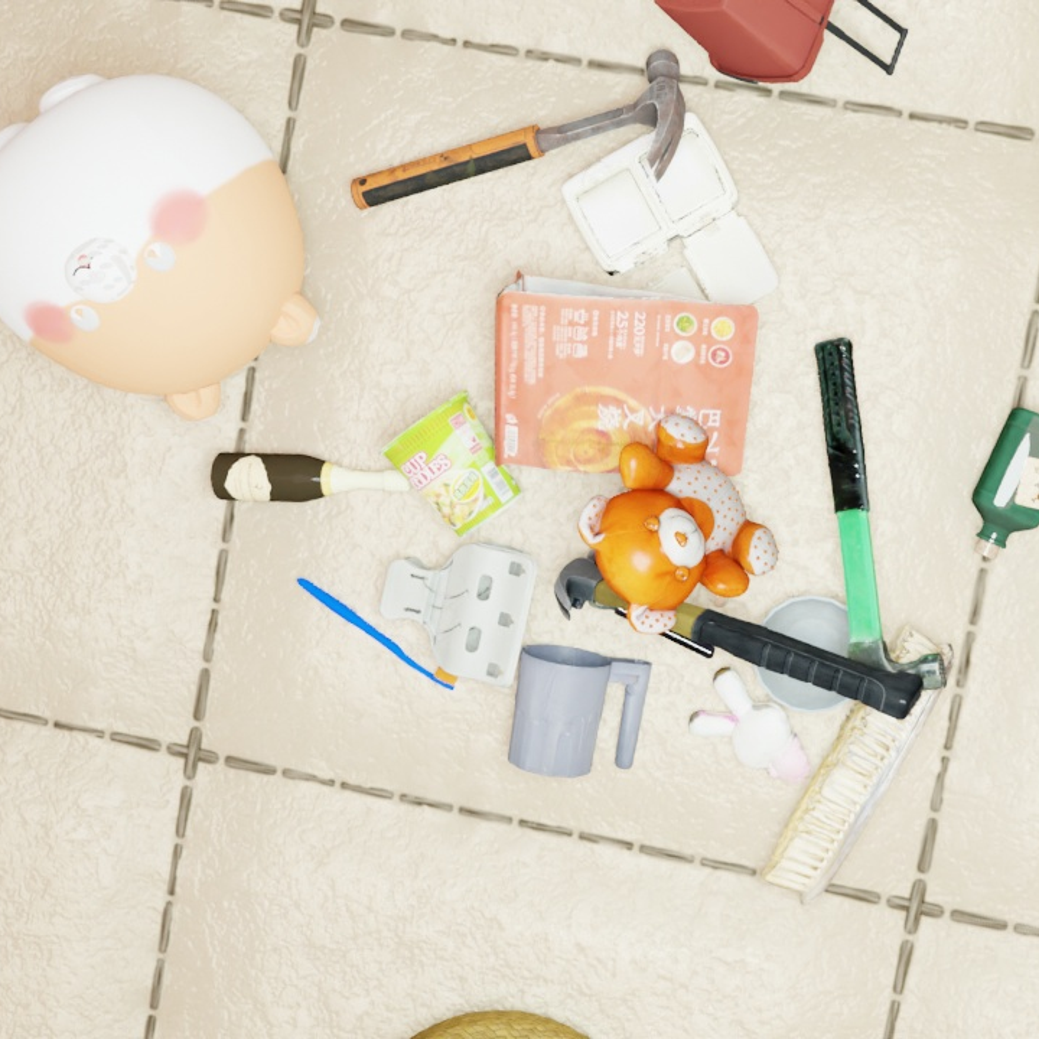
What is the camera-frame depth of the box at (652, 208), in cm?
118.6
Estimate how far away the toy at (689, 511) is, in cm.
111.1
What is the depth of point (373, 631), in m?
1.245
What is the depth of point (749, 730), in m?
1.190
